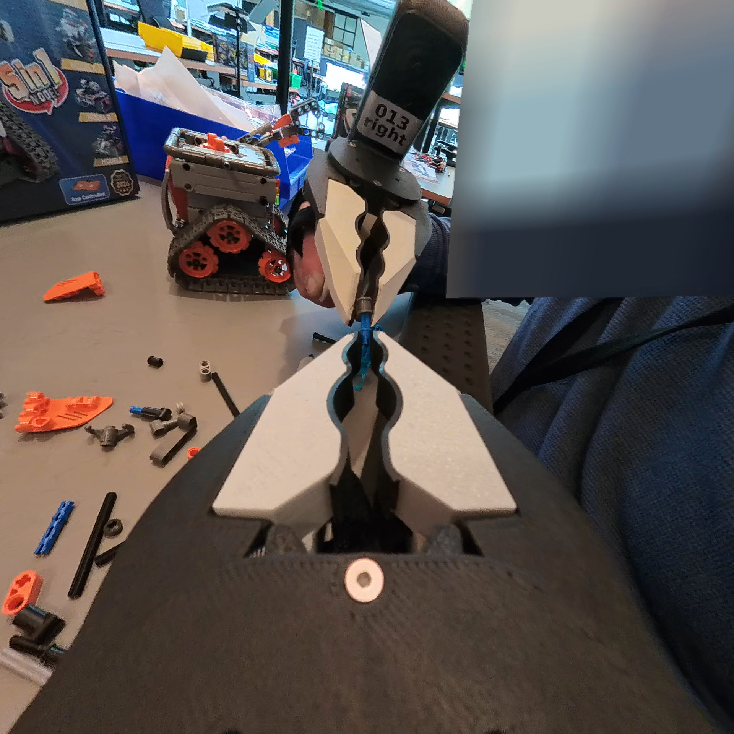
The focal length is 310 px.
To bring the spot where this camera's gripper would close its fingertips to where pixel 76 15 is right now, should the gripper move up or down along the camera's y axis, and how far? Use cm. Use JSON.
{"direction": "up", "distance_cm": 33.2}

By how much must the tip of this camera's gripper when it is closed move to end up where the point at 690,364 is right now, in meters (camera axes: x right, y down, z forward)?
(0.184, 0.014, 0.023)

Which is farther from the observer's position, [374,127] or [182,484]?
[374,127]

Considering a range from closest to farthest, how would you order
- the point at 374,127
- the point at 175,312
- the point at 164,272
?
1. the point at 374,127
2. the point at 175,312
3. the point at 164,272

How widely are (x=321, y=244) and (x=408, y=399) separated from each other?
11.7cm

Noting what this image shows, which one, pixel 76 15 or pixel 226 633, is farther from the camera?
pixel 76 15

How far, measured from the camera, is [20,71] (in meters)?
0.28

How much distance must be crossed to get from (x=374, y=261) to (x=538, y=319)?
184 millimetres

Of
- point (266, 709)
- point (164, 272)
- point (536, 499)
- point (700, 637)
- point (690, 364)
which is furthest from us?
point (164, 272)

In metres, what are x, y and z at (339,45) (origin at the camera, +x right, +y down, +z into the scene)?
(-0.439, -5.162, 4.942)

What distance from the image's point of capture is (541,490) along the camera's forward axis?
6.7 centimetres

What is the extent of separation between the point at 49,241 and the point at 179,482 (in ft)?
1.33

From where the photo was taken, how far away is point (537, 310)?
11.54 inches

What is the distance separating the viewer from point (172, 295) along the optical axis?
303 millimetres

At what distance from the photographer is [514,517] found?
62mm

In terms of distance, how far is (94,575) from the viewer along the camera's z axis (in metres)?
0.15

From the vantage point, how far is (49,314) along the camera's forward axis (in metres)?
0.25

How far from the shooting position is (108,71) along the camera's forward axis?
0.34 metres

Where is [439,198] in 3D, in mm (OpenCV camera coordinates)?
(358, -833, 1523)

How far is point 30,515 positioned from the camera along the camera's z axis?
0.16 metres

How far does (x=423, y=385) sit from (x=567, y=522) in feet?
0.17

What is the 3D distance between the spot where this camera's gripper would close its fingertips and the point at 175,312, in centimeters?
22.7

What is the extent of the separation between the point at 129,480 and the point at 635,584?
28.2cm

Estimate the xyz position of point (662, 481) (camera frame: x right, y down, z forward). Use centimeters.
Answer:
(15.6, 6.0, 16.2)

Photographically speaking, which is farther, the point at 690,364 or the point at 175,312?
the point at 175,312

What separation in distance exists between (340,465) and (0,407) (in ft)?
0.81

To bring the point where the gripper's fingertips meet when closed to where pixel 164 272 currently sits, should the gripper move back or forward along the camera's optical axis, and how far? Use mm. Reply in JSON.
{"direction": "forward", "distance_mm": 174}
